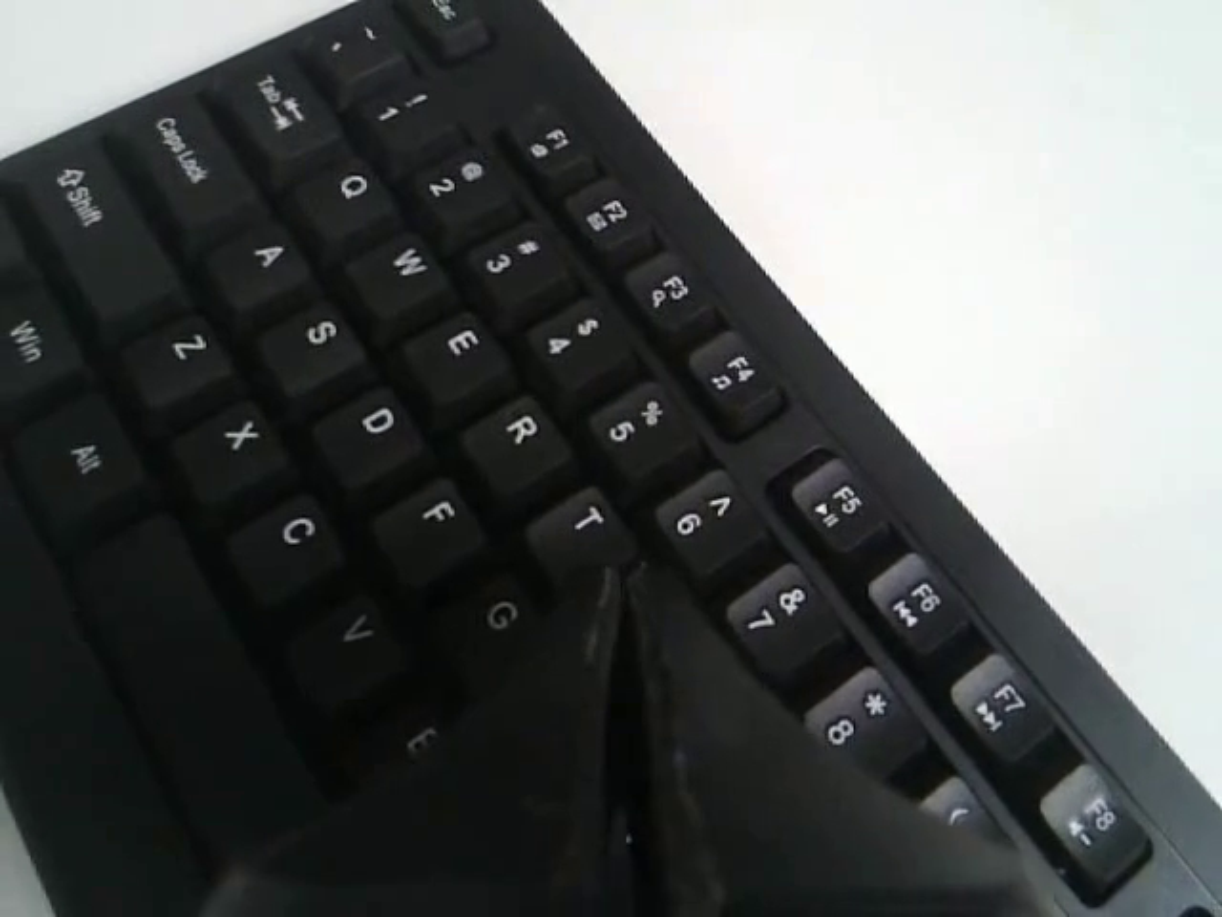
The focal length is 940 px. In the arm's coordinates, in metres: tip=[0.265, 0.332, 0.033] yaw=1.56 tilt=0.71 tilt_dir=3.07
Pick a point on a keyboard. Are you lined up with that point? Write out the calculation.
Keyboard: pixel (384, 342)
Spot straight below the gripper: (609, 696)
Gap right in the picture ≈ -0.039 m
Gap up in the picture ≈ 0.058 m
Picture right, in the arm's axes = (cos(yaw), sin(yaw)) = (cos(1.56), sin(1.56)) = (0.011, 1.000)
Picture up, in the arm's axes = (-sin(yaw), cos(yaw)) = (-1.000, 0.011)
Move = gap right · picture right + gap up · picture up = -0.039 · (0.011, 1.000) + 0.058 · (-1.000, 0.011) = (-0.058, -0.038) m
Target = tip + move = (0.265, 0.332) + (-0.058, -0.038) = (0.207, 0.294) m
Length of the move = √((-0.058)² + (-0.038)²) = 0.069 m
Lined up (within 0.02 m)? 0.069 ≥ 0.02, so no
